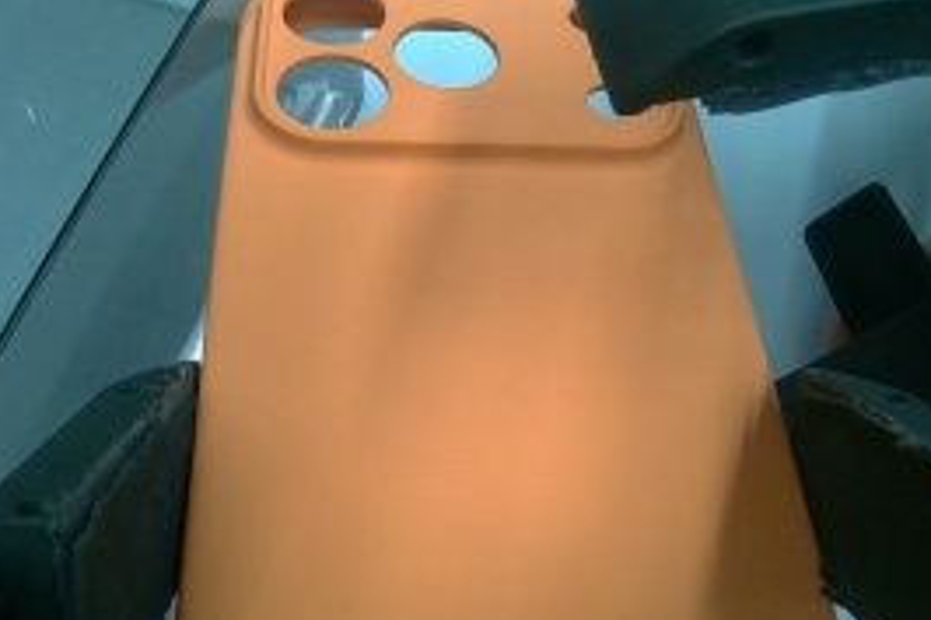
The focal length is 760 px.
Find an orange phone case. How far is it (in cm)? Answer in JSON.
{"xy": [498, 558], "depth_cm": 8.0}
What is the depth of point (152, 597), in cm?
7.5
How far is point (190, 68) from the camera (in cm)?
11.0
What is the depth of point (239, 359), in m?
0.085
